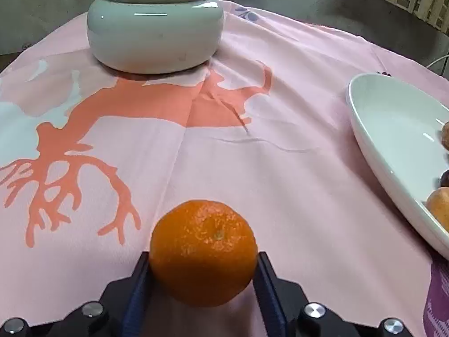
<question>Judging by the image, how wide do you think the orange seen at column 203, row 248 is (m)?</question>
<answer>Somewhere near 0.041 meters.</answer>
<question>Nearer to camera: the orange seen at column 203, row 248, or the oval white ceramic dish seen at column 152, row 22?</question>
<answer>It looks like the orange is nearer.</answer>
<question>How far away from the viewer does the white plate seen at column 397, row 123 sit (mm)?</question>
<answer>Approximately 229 millimeters.</answer>
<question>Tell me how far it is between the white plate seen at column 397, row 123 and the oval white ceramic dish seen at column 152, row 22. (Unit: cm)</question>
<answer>~25.7 centimeters</answer>
